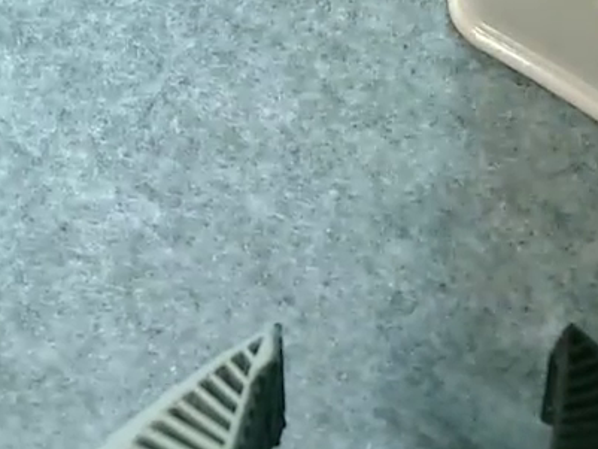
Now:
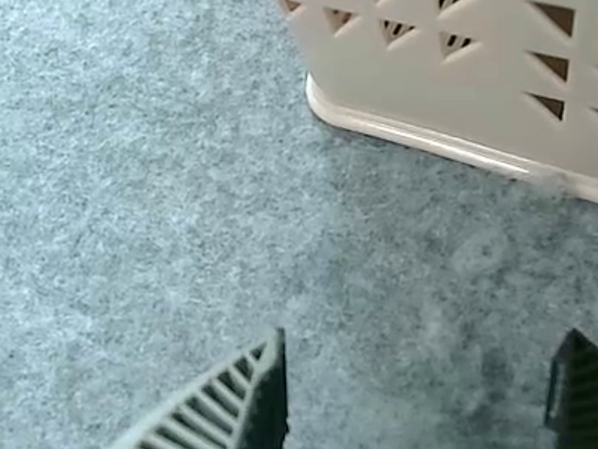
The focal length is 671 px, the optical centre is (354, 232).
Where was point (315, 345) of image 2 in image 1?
[410, 301]
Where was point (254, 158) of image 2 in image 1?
[370, 60]
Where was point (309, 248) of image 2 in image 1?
[420, 188]
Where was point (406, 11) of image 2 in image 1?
out of view
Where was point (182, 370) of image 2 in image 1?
[258, 293]
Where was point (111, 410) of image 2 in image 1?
[174, 318]
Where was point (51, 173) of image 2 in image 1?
[120, 13]
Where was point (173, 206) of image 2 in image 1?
[267, 96]
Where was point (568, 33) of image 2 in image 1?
out of view
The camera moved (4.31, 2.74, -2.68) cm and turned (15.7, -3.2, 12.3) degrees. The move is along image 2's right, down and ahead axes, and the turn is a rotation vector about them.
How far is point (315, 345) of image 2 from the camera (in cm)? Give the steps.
In image 1: (410, 301)
Lens distortion: small
Corrected for the turn = (410, 301) rotated by (-15.7, 3.2, -12.3) degrees = (488, 478)
Shift in x = 488 - 315 = 173 px
Pixels from centre = 488 - 354 = 134 px
Depth = (focal length × move right - pixels from centre × move ahead) / shift = (671 × 4.31 - 134 × (-2.68)) / 173 = (2892.01 - (-359.12)) / 173 = 3251.13 / 173 = 18.8 cm
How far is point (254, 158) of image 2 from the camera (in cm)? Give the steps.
In image 1: (370, 60)
Lens distortion: small
Corrected for the turn = (370, 60) rotated by (-15.7, 3.2, -12.3) degrees = (390, 243)
Shift in x = 390 - 254 = 136 px
Pixels from centre = 390 - 354 = 36 px
Depth = (focal length × move right - pixels from centre × move ahead) / shift = (671 × 4.31 - 36 × (-2.68)) / 136 = (2892.01 - (-96.48)) / 136 = 2988.49 / 136 = 22.0 cm
